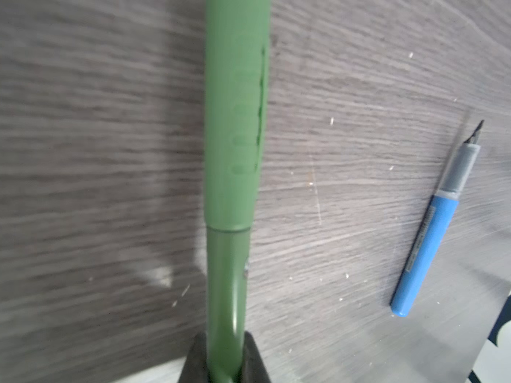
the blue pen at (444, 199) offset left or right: 13.8 cm to the right
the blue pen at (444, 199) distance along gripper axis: 7.2 cm
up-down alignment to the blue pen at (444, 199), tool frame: 2.6 cm up
